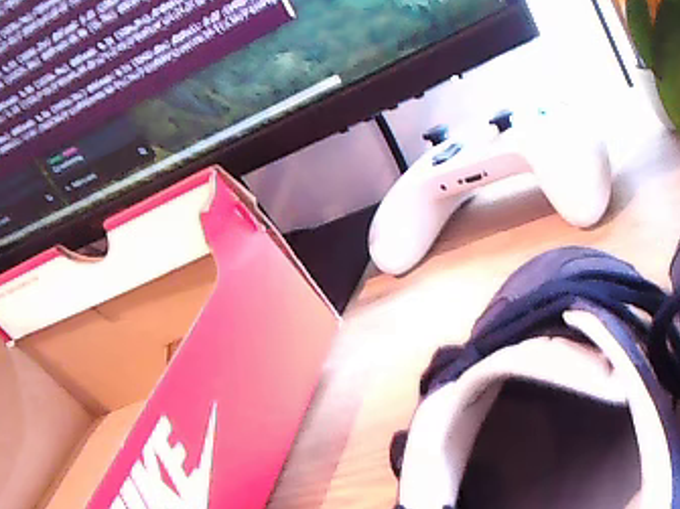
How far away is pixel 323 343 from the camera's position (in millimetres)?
529

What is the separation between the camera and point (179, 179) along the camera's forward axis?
0.531 metres

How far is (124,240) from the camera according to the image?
539mm

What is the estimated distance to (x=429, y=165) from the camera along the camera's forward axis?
0.566 m

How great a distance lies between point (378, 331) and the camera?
526 millimetres

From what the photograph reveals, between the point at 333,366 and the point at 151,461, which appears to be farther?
the point at 333,366

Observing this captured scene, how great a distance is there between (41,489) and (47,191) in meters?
0.186

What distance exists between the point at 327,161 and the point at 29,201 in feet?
0.700

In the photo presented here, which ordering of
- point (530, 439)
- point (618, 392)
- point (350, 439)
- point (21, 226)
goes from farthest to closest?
point (21, 226) > point (350, 439) > point (530, 439) > point (618, 392)

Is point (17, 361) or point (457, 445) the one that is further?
point (17, 361)

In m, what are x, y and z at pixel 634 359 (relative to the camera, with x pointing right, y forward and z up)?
(0.077, 0.236, -0.028)

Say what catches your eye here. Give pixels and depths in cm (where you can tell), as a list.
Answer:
- white game controller (488, 183)
- shoebox (183, 459): 39.6 cm

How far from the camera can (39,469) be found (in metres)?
0.589

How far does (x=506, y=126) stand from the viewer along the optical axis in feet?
1.756

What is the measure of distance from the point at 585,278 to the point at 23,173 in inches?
15.30

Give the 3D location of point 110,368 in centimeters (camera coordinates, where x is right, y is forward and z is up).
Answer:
(-14.9, 61.0, -7.5)

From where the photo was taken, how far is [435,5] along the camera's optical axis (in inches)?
17.04

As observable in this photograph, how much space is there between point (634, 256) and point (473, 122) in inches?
6.66
